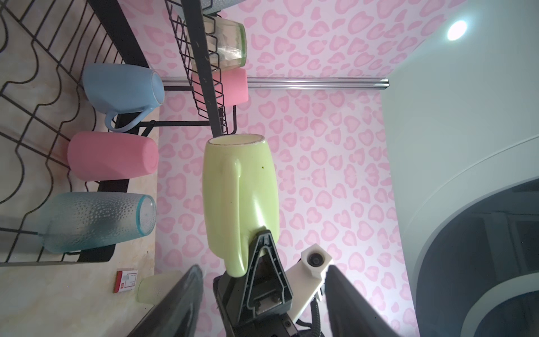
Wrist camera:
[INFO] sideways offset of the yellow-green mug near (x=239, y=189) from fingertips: left by 2.0 cm
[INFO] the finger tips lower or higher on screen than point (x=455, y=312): higher
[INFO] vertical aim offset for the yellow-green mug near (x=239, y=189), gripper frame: up by 0.2 cm
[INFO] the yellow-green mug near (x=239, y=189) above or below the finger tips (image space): above
